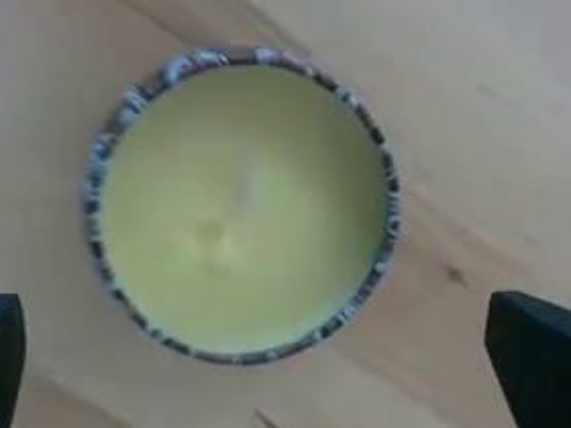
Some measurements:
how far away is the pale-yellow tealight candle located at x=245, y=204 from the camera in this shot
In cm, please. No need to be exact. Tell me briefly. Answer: Maybe 13 cm.
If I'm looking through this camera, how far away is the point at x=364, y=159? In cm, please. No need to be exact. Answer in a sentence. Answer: It's roughly 13 cm from the lens.
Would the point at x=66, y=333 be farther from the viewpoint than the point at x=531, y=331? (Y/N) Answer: Y
